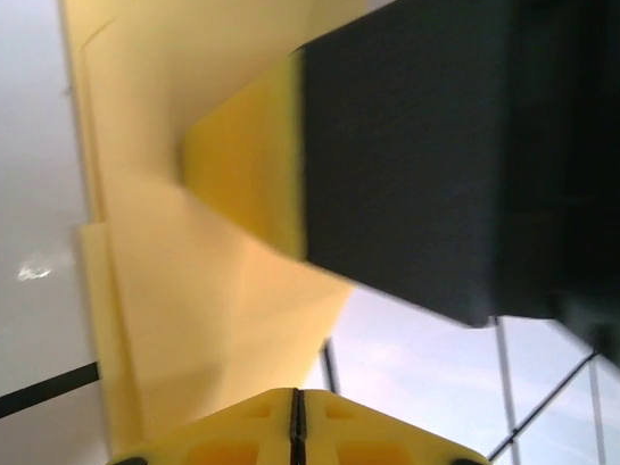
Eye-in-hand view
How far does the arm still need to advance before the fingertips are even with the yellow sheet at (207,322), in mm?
about 21mm
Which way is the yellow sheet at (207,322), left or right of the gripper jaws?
left
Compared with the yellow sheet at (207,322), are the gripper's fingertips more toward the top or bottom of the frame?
bottom
